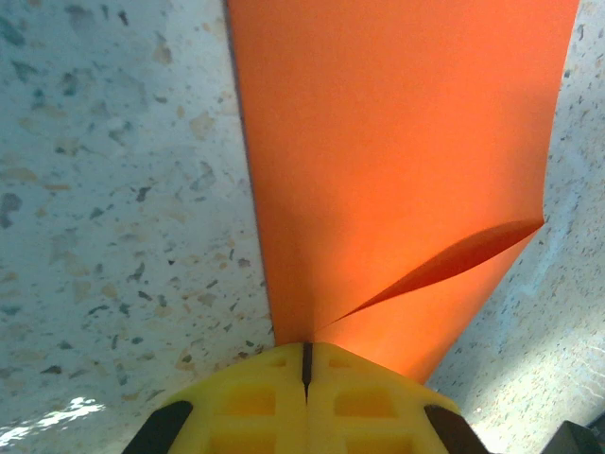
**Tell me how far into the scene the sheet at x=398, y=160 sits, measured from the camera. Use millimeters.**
84 mm.

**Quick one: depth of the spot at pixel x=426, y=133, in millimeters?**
85 mm.

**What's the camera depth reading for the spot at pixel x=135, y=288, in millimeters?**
64 mm.

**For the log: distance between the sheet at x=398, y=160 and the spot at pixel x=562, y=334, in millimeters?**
185 mm.

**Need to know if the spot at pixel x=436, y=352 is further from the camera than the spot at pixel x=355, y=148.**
Yes.

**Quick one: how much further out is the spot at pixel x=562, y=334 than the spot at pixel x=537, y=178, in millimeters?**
81 mm.

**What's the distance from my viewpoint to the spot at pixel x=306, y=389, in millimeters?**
68 mm.

